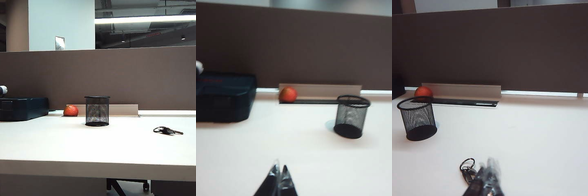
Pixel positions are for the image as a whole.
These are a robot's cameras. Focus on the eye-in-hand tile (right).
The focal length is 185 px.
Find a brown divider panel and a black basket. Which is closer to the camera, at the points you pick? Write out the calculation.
Brown divider panel: at (505, 49), depth ≈ 72.8 cm
Black basket: at (417, 119), depth ≈ 49.8 cm
Depths: 49.8 < 72.8
Answer: black basket
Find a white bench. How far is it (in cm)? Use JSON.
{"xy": [554, 139], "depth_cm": 49.5}
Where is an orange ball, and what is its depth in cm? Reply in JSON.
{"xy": [423, 92], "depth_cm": 77.7}
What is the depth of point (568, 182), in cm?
36.0
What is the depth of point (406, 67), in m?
0.859
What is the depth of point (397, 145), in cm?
49.1
